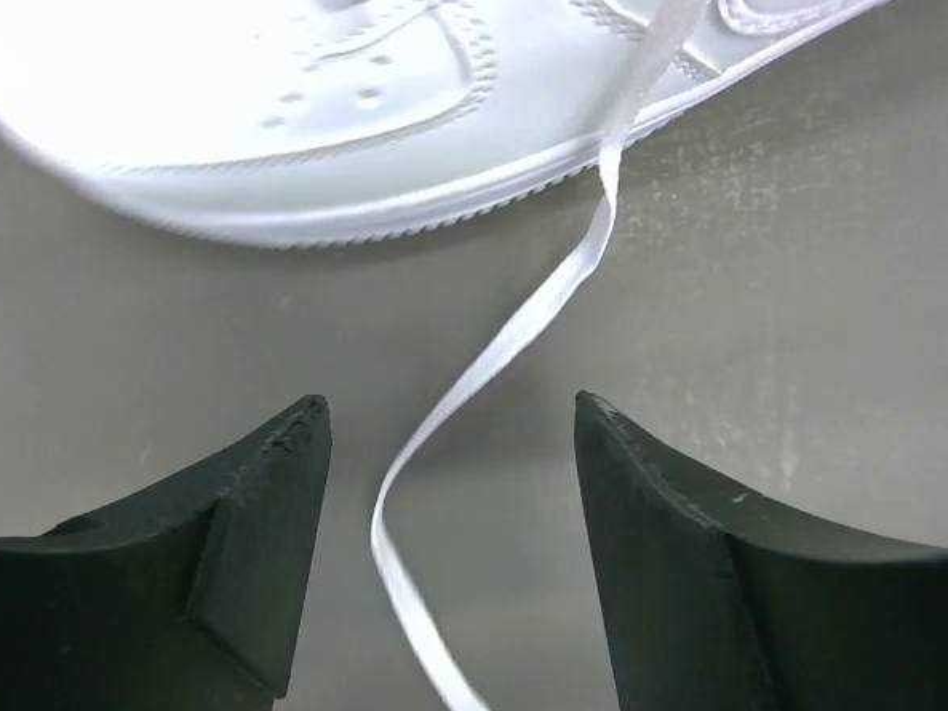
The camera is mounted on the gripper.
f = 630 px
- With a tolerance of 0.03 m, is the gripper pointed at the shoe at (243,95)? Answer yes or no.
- no
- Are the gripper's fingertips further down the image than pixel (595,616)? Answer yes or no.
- No.
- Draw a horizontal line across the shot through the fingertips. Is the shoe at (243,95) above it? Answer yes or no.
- Yes.
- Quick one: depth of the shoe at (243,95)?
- The shoe at (243,95) is at a depth of 0.114 m.
